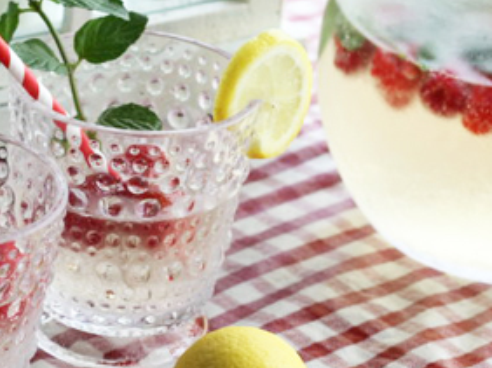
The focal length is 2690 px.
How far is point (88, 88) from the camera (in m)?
1.170
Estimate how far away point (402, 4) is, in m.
1.133
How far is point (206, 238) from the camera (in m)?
1.104
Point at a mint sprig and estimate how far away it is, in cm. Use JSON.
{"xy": [39, 51], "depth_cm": 111.9}
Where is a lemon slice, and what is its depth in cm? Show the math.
Location: (271, 86)
Opposite edges: (264, 157), (271, 30)
Size in the image = sqrt((271 - 264)**2 + (157 - 30)**2) = 127 px
Physical size ~ 5.3 cm
Depth = focal length * physical size / size in the image = 2690 * 5.3 / 127 = 112.3 cm
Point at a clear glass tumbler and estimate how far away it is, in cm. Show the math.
Location: (140, 203)
Opposite edges: (119, 367), (161, 35)
Size in the image = sqrt((161 - 119)**2 + (367 - 35)**2) = 335 px
Physical size ~ 13.7 cm
Depth = focal length * physical size / size in the image = 2690 * 13.7 / 335 = 110.0 cm
